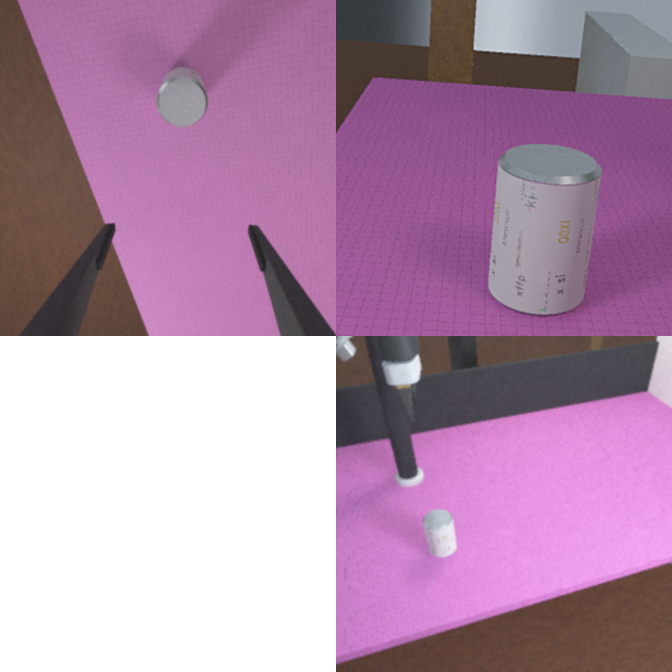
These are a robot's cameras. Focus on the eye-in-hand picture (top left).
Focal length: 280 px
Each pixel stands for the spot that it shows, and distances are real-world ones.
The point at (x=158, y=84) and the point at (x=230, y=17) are 16.0 cm apart.
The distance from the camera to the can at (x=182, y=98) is 39.9 cm.
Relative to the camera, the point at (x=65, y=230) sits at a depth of 152.1 cm.
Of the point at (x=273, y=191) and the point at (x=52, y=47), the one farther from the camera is the point at (x=273, y=191).
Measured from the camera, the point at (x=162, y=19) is 45.5 cm away.
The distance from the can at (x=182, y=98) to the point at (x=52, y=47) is 24.8 cm.
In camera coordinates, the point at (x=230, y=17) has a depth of 44.8 cm.
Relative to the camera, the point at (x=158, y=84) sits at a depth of 50.1 cm.
